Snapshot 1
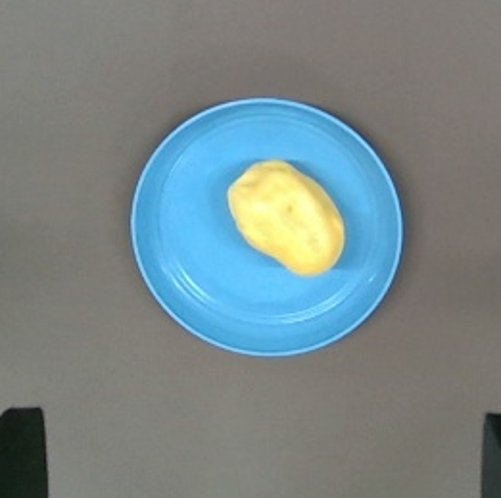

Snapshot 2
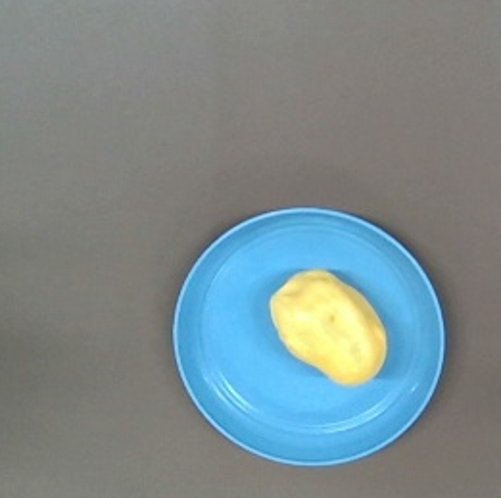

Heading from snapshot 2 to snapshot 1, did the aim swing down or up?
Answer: Down.
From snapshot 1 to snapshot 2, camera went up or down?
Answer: Up.
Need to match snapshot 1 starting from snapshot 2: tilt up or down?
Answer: Down.
